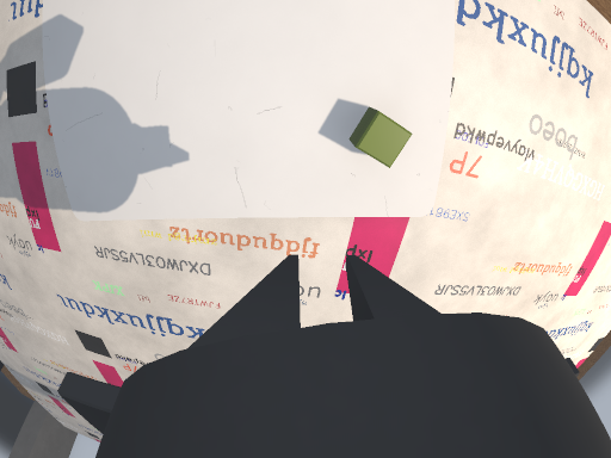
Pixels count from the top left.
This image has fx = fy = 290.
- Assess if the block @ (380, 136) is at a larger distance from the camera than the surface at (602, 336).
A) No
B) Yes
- A) No
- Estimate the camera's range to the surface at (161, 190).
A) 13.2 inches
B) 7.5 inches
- B) 7.5 inches
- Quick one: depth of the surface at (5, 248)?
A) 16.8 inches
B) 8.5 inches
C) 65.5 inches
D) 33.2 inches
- B) 8.5 inches
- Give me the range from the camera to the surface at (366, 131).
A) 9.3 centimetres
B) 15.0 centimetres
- B) 15.0 centimetres
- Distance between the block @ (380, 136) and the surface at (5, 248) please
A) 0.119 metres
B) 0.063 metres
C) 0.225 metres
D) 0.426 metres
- D) 0.426 metres
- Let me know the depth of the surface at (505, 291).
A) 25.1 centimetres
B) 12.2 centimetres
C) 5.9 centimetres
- A) 25.1 centimetres
